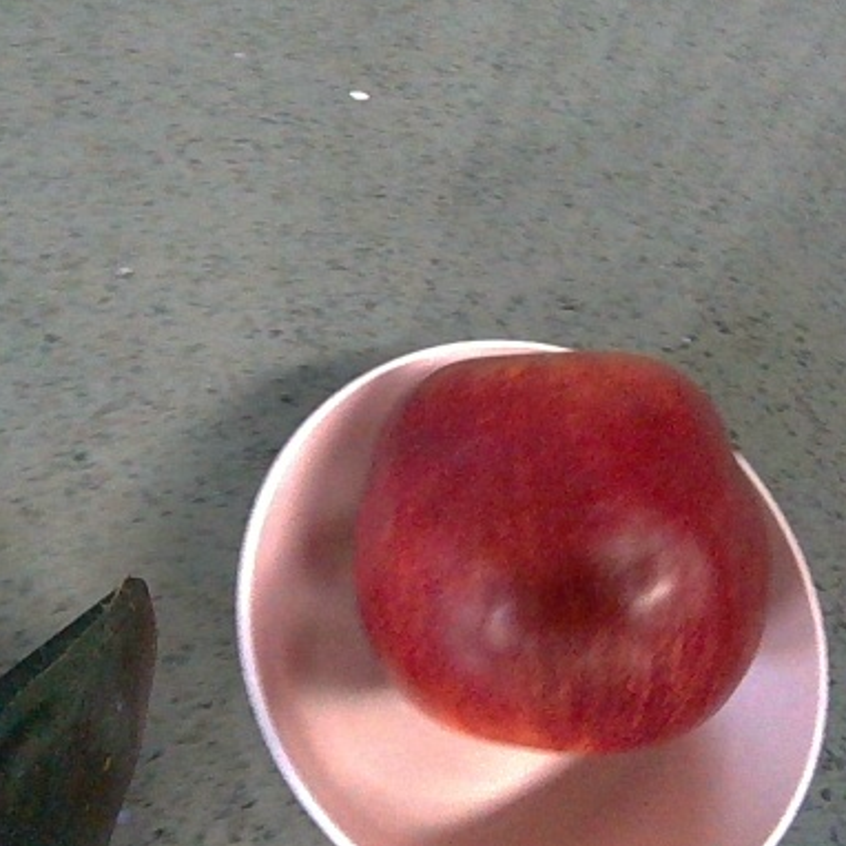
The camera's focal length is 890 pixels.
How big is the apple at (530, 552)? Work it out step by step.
True span ≈ 7.4 cm
Edges: (355, 552), (769, 552)
Span in the image = 769 − 355 = 414 px
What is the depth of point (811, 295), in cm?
29.7
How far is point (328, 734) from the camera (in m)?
0.182
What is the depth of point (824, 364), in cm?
28.1
